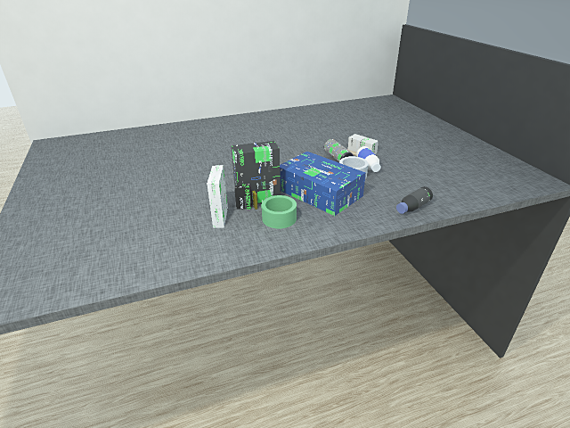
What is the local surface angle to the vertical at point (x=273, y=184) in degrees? 0
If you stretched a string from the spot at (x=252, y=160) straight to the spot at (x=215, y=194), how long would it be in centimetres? 15
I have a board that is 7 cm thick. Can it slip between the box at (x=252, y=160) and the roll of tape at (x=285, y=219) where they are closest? no
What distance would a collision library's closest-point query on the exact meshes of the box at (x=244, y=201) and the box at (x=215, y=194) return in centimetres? 3
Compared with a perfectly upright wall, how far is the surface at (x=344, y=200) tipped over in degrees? 0
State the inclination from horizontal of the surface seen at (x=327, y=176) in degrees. 0
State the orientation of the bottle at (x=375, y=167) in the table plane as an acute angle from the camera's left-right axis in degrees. 78
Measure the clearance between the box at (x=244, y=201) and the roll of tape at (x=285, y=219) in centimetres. 5
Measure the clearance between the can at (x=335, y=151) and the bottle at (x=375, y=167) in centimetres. 2
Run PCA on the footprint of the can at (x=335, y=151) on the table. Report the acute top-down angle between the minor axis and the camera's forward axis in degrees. 68
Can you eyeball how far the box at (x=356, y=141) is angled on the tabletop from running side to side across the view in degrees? 42
